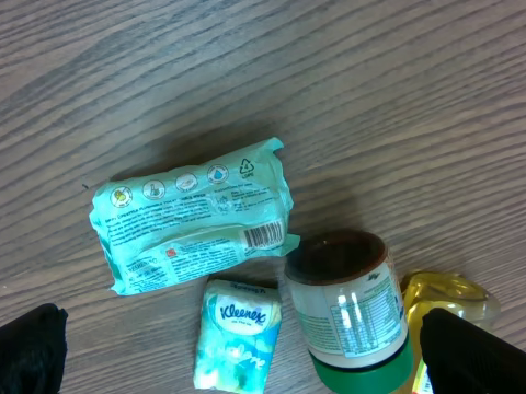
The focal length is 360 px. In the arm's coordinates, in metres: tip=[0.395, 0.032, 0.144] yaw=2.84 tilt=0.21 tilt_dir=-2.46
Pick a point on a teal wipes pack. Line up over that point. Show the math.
Teal wipes pack: pixel (241, 315)
Going straight down, the gripper lands at: (229, 200)
Error right in the picture ≈ 0.007 m
Error up in the picture ≈ -0.076 m
Picture right, in the arm's axes = (cos(yaw), sin(yaw)) = (cos(2.84), sin(2.84)) = (-0.955, 0.297)
Picture up, in the arm's axes = (-sin(yaw), cos(yaw)) = (-0.297, -0.955)
Move = error right × picture right + error up × picture up = 0.007 × (-0.955, 0.297) + (-0.076) × (-0.297, -0.955) = (0.016, 0.075) m
Target = tip + move = (0.395, 0.032) + (0.016, 0.075) = (0.411, 0.107) m
Length of the move = √(0.016² + 0.075²) = 0.077 m
Lined up to begin with (within 0.02 m)? 0.077 ≥ 0.02, so no
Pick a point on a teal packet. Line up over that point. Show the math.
Teal packet: pixel (191, 219)
Going straight down, the gripper lands at: (229, 200)
Error right in the picture ≈ -0.023 m
Error up in the picture ≈ -0.010 m
Picture right, in the arm's axes = (cos(yaw), sin(yaw)) = (cos(2.84), sin(2.84)) = (-0.955, 0.297)
Picture up, in the arm's axes = (-sin(yaw), cos(yaw)) = (-0.297, -0.955)
Move = error right × picture right + error up × picture up = -0.023 × (-0.955, 0.297) + (-0.010) × (-0.297, -0.955) = (0.025, 0.003) m
Target = tip + move = (0.395, 0.032) + (0.025, 0.003) = (0.420, 0.035) m
Length of the move = √(0.025² + 0.003²) = 0.025 m
Lined up to begin with (within 0.02 m)? 0.025 ≥ 0.02, so no
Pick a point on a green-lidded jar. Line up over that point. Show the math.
Green-lidded jar: pixel (339, 271)
Going straight down, the gripper lands at: (229, 200)
Error right in the picture ≈ 0.060 m
Error up in the picture ≈ -0.035 m
Picture right, in the arm's axes = (cos(yaw), sin(yaw)) = (cos(2.84), sin(2.84)) = (-0.955, 0.297)
Picture up, in the arm's axes = (-sin(yaw), cos(yaw)) = (-0.297, -0.955)
Move = error right × picture right + error up × picture up = 0.060 × (-0.955, 0.297) + (-0.035) × (-0.297, -0.955) = (-0.047, 0.051) m
Target = tip + move = (0.395, 0.032) + (-0.047, 0.051) = (0.348, 0.083) m
Length of the move = √((-0.047)² + 0.051²) = 0.069 m
Lined up to begin with (within 0.02 m)? 0.069 ≥ 0.02, so no
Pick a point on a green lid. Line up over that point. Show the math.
Green lid: pixel (346, 378)
Going straight down, the gripper lands at: (229, 200)
Error right in the picture ≈ 0.067 m
Error up in the picture ≈ -0.100 m
Picture right, in the arm's axes = (cos(yaw), sin(yaw)) = (cos(2.84), sin(2.84)) = (-0.955, 0.297)
Picture up, in the arm's axes = (-sin(yaw), cos(yaw)) = (-0.297, -0.955)
Move = error right × picture right + error up × picture up = 0.067 × (-0.955, 0.297) + (-0.100) × (-0.297, -0.955) = (-0.034, 0.115) m
Target = tip + move = (0.395, 0.032) + (-0.034, 0.115) = (0.361, 0.147) m
Length of the move = √((-0.034)² + 0.115²) = 0.120 m
Lined up to begin with (within 0.02 m)? 0.120 ≥ 0.02, so no
